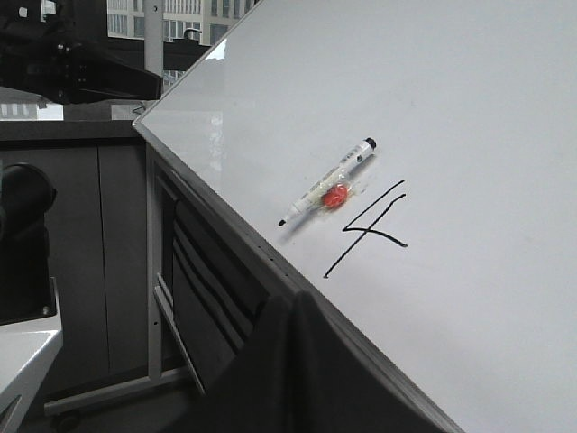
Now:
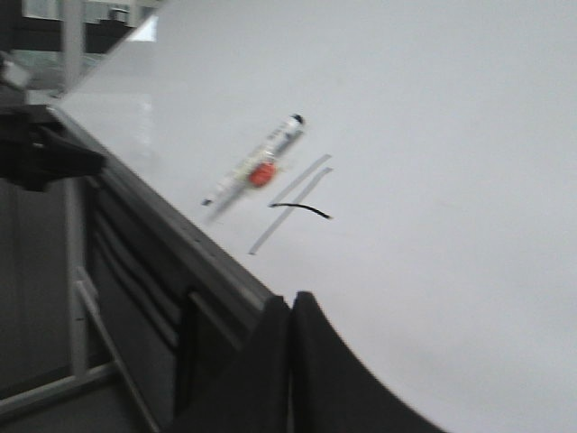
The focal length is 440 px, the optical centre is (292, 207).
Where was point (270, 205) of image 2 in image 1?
[343, 229]
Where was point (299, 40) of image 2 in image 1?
[373, 60]
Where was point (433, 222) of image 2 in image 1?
[517, 255]
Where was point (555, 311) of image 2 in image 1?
out of view
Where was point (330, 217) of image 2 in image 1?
[405, 245]
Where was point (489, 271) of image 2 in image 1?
out of view
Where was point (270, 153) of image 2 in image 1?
[342, 176]
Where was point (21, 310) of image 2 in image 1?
[104, 312]
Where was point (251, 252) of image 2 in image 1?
[324, 275]
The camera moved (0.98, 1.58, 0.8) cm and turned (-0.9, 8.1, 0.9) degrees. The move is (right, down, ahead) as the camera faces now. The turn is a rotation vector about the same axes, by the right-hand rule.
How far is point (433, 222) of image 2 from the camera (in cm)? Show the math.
Match in image 1: (517, 255)
Lens distortion: small
Corrected for the turn = (517, 255) rotated by (0.9, -8.1, -0.9) degrees = (444, 243)
Shift in y = 243 − 222 = 21 px
Pixels from centre = 243 − 207 = 36 px
Depth = (focal length × move down − pixels from centre × move ahead) ÷ shift = (440 × 1.58 − 36 × 0.8) ÷ 21 = (695.2 − 28.8) ÷ 21 = 666.4 ÷ 21 = 31.7 cm
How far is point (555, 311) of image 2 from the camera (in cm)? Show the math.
Match in image 1: out of view, so can't triangulate
Estimated depth ≈ 25.6 cm
